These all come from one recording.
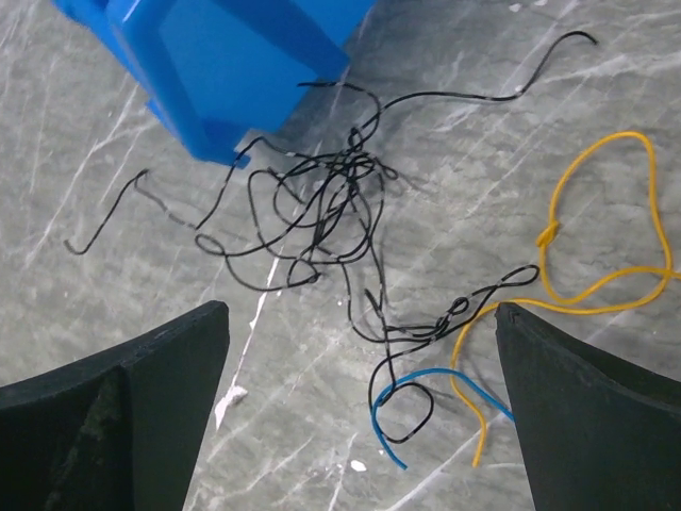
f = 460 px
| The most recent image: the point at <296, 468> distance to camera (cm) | 24.8 |
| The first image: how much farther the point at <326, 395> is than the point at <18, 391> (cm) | 15.8 |
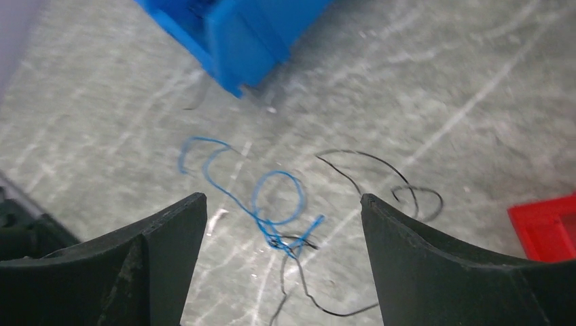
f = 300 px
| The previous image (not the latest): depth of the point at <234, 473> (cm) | 26.6 |
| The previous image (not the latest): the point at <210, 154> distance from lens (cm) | 20.6 |
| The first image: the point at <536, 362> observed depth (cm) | 10.7 |
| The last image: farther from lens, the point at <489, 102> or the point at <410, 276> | point at <489, 102> |
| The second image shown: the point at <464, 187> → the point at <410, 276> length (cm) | 19.6 |
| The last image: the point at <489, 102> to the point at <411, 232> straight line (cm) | 22.0 |
